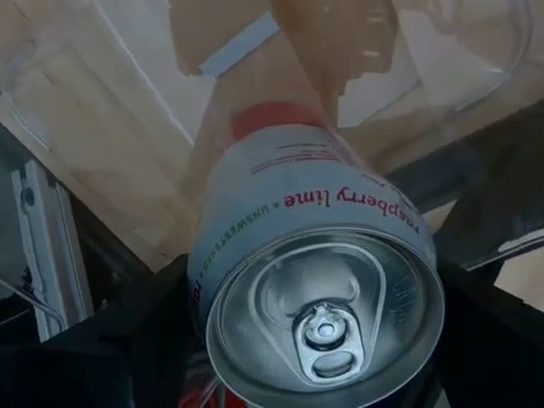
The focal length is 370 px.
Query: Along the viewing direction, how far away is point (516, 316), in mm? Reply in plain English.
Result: It's 67 millimeters away.
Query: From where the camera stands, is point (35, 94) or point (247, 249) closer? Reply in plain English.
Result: Point (247, 249) is closer.
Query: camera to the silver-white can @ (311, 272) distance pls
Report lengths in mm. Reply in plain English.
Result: Close to 81 millimeters.
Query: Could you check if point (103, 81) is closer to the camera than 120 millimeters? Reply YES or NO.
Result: NO.
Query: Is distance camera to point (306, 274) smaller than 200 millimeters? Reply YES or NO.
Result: YES.
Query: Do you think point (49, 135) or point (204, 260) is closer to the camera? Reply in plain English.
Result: That's point (204, 260).
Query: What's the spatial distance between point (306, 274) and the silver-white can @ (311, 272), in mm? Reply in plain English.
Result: About 1 millimeter.
